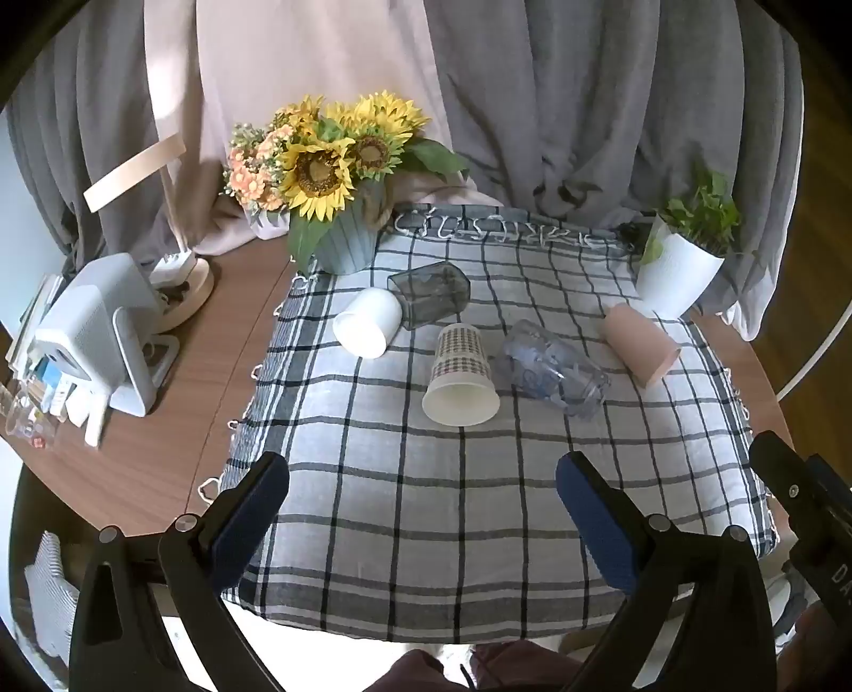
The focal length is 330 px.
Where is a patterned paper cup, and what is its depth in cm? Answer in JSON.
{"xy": [461, 373], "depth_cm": 30.2}
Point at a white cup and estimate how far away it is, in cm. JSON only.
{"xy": [368, 322], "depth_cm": 35.6}
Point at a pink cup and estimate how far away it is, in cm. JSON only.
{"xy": [642, 344], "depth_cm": 34.8}
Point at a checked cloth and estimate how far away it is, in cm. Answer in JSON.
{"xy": [426, 506], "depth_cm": 28.9}
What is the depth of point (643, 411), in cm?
34.9
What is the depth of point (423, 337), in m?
0.419
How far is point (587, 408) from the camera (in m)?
0.310
